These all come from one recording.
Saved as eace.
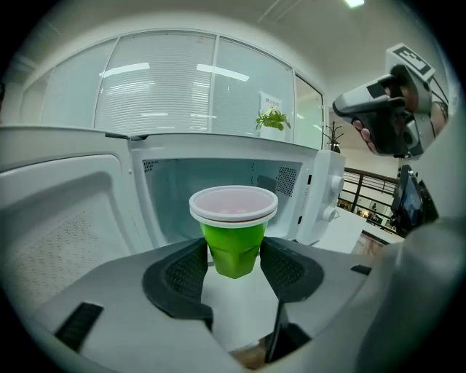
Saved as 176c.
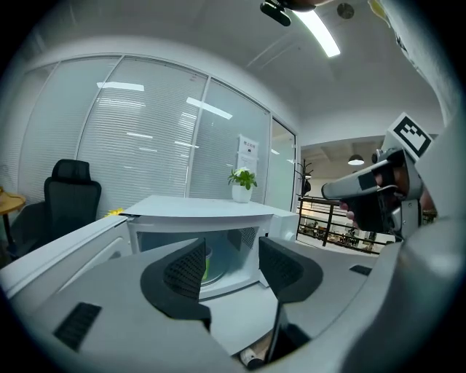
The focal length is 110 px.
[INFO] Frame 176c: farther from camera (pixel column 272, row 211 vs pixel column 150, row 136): pixel column 150, row 136
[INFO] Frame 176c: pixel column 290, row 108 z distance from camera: 209.8 centimetres
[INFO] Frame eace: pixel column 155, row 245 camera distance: 16.4 centimetres
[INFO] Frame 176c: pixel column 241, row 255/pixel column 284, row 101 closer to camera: pixel column 241, row 255
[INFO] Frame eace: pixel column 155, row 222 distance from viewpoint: 16.3 centimetres
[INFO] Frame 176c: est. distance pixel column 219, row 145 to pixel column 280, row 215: 109.6 centimetres
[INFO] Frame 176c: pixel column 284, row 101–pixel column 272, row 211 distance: 273.4 centimetres
